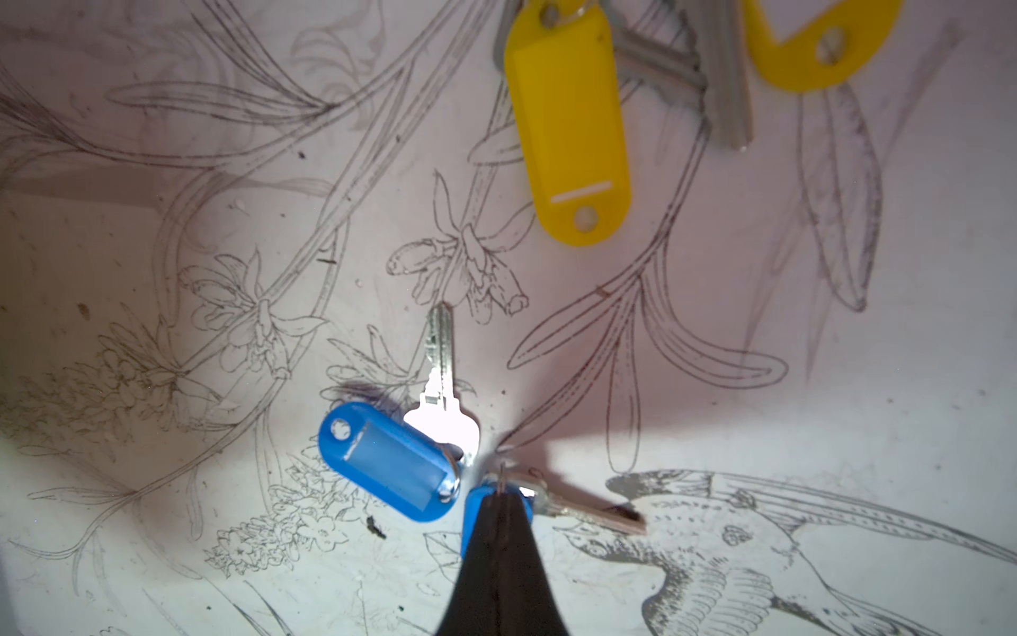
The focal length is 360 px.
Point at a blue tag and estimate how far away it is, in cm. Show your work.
Position in the image: (376, 451)
Edges: (324, 418), (454, 500)
Size in pixels = √((454 − 324)² + (500 − 418)²) = 154 px
True size ≈ 4.9 cm
Distance from the camera = focal length × true size ÷ size in pixels = 360 × 4.9 ÷ 154 = 11.5 cm
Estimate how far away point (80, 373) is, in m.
0.144
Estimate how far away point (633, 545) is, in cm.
11.8
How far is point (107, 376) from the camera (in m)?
0.142
